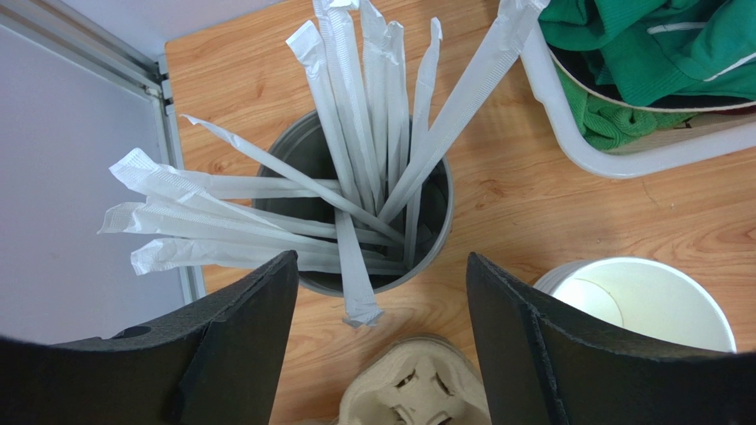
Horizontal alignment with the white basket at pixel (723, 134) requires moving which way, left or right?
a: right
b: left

a

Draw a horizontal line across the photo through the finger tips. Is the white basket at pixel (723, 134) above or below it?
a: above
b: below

a

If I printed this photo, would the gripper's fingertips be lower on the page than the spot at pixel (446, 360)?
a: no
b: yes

a

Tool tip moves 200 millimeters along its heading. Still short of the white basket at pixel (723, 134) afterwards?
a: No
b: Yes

a

